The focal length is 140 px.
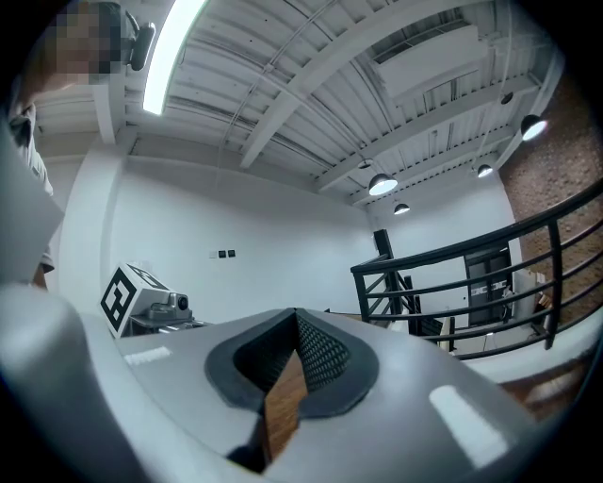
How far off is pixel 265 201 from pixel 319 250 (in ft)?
4.74

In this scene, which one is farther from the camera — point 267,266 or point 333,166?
point 333,166

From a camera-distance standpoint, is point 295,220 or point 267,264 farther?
point 295,220

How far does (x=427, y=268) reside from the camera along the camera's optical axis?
160.28 inches

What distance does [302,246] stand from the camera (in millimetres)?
2606

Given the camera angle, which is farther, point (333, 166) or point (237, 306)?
point (333, 166)

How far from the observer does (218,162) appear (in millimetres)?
1802

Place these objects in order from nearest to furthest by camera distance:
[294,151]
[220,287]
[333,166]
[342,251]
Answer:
[220,287] < [294,151] < [333,166] < [342,251]

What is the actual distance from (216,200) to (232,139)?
38.25 inches

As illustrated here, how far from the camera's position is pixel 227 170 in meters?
1.89

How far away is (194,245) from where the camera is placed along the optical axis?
4.765 ft

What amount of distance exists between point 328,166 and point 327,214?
111.9cm

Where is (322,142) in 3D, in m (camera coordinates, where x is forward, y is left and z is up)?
(2.247, -0.435, 1.699)

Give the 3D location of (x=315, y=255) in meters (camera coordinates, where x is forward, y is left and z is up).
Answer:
(2.772, -0.331, -0.333)

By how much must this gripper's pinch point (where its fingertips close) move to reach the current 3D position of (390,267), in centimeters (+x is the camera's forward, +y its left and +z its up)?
(75.3, -63.3, -14.5)

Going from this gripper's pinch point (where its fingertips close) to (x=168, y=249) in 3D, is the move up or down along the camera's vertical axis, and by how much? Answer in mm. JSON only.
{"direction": "down", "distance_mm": 70}

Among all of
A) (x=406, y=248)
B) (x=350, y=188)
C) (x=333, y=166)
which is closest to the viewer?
(x=333, y=166)

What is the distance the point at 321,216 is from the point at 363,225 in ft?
8.02

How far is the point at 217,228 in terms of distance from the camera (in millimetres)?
1683

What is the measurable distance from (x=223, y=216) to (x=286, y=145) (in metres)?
1.54

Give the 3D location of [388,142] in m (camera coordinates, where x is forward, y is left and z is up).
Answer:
(2.060, -1.650, 1.741)

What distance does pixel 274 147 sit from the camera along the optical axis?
7.126 ft

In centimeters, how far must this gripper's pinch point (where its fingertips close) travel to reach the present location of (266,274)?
199.7

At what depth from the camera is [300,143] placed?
219.8 cm

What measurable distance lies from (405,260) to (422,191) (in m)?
5.51

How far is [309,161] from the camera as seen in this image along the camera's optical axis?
2.70 m

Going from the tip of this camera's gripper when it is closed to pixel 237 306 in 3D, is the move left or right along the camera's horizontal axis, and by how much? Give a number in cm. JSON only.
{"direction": "left", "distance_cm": 74.9}
